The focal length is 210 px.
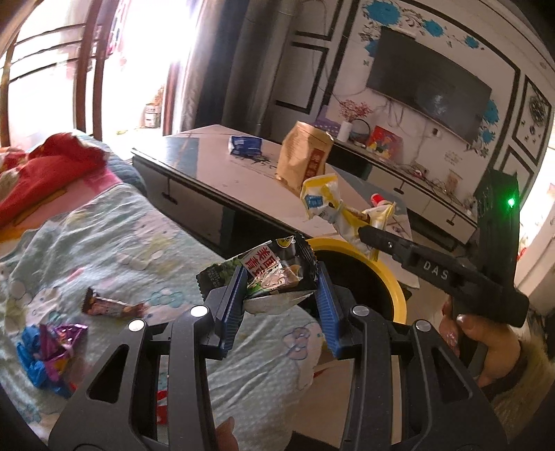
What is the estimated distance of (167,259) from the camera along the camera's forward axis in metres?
0.26

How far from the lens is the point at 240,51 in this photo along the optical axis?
155.3 cm

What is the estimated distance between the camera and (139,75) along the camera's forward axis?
1.58m

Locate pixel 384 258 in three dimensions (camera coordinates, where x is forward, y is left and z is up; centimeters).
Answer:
(60.9, -33.8, -11.9)

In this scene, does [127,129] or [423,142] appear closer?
[423,142]

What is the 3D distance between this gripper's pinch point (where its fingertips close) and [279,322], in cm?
13.1

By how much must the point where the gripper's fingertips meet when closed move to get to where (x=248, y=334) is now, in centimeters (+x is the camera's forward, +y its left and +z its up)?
(7.8, 3.2, -8.9)

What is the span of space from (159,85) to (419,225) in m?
3.37

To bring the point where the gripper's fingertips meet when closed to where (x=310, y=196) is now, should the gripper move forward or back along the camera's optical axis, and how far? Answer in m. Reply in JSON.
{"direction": "forward", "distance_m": 0.089}

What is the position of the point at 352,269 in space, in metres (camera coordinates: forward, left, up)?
(0.476, -0.179, -0.115)

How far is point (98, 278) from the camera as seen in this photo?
0.19 metres

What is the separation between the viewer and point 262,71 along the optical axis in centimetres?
171.9

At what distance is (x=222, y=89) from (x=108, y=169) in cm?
167.7

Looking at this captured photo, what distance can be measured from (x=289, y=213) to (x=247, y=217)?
133 millimetres

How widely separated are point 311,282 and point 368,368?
0.06 m

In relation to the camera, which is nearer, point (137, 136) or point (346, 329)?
point (346, 329)

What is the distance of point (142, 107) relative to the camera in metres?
2.10

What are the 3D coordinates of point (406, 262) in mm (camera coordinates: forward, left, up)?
(141, -99, -32)

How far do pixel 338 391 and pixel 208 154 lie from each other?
45.70 inches

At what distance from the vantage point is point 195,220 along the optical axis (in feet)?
2.71

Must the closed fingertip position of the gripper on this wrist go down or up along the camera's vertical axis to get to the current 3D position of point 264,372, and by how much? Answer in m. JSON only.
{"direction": "down", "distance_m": 0.119}

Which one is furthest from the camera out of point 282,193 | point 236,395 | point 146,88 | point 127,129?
point 127,129

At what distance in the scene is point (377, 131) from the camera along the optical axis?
183.9cm

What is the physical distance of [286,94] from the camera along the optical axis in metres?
2.08

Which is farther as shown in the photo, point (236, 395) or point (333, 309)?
point (236, 395)

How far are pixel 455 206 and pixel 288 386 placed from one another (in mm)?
2134

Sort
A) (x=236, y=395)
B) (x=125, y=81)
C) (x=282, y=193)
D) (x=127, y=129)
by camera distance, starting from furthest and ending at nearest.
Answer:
(x=127, y=129)
(x=125, y=81)
(x=282, y=193)
(x=236, y=395)
